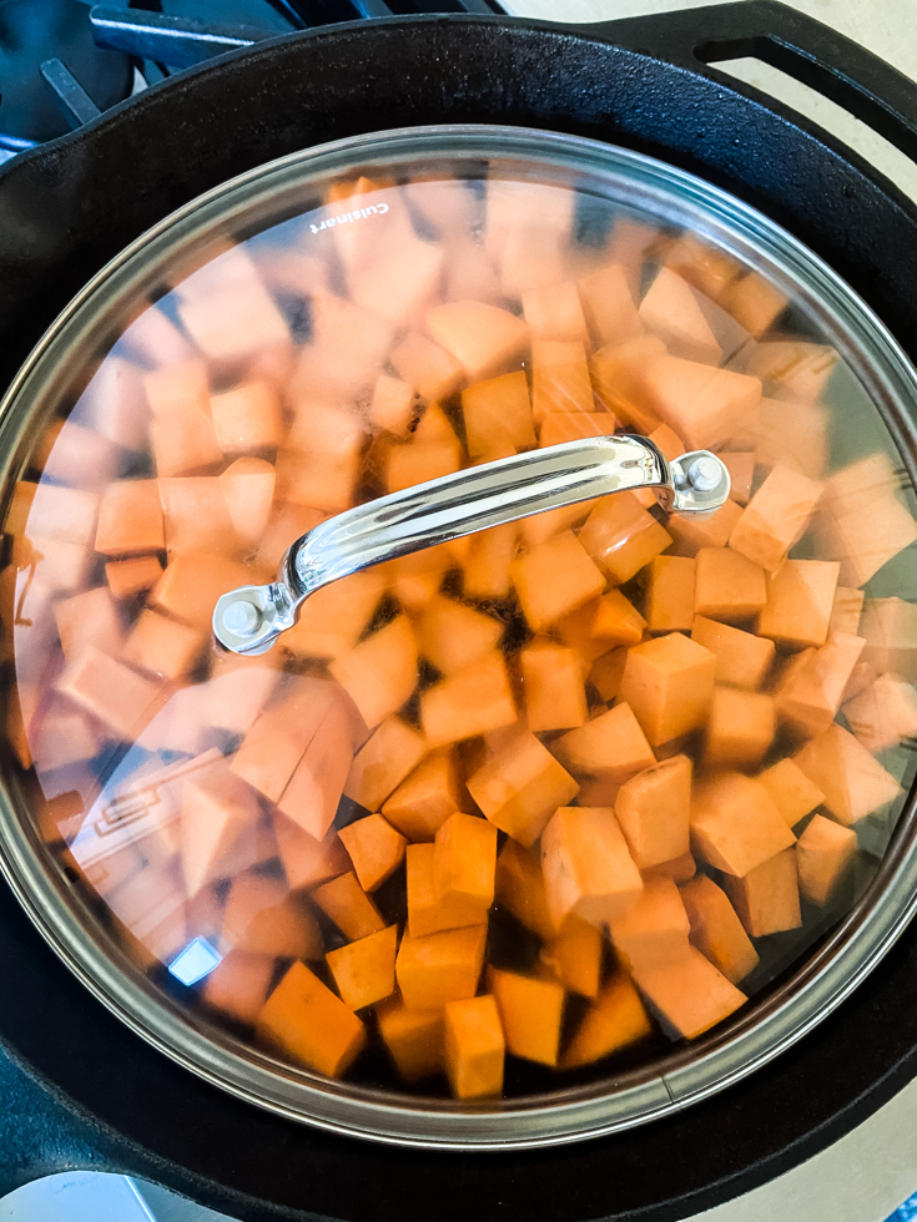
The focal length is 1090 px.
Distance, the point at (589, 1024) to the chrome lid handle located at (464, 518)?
6.7 inches
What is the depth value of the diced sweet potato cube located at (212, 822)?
13.0 inches
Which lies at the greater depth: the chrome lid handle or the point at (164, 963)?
the point at (164, 963)
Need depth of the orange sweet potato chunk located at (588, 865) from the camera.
13.0 inches
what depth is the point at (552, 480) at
11.9 inches
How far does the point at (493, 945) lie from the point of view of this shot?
13.3 inches
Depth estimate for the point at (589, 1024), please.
13.8 inches
